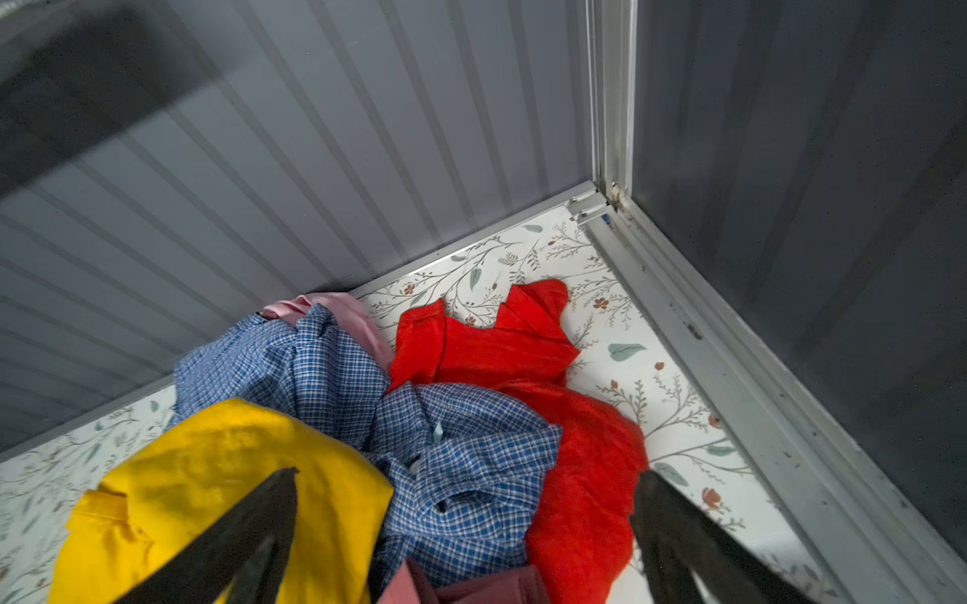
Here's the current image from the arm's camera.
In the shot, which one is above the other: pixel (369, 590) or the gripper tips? The gripper tips appear above pixel (369, 590) in the shot.
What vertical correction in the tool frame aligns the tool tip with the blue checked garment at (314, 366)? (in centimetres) The up/down offset of the blue checked garment at (314, 366) from the tool axis, in gripper coordinates, is 10.4 cm down.
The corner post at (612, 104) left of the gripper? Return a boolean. False
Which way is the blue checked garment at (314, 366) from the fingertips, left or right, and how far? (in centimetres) Relative to the jaws, the side-to-side position of the blue checked garment at (314, 366) is 13.3 cm left.
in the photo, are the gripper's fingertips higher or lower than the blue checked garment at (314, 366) In the photo, the gripper's fingertips appear lower than the blue checked garment at (314, 366).
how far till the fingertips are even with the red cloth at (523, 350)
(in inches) Depth-wise, along the approach, the red cloth at (523, 350) lies in front of the fingers by 8.6 in.
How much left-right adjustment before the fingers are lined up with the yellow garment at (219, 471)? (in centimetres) Lining my fingers up with the yellow garment at (219, 471) takes a sideways move of 15.1 cm left.
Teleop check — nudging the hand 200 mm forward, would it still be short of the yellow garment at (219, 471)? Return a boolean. False
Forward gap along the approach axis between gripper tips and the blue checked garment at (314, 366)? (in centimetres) Along the tool axis, the blue checked garment at (314, 366) sits beyond the tool tip by 18.4 cm.
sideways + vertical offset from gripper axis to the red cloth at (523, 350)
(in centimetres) To center the red cloth at (523, 350) on the tool axis, the gripper moves 6.0 cm right and 11.4 cm down.
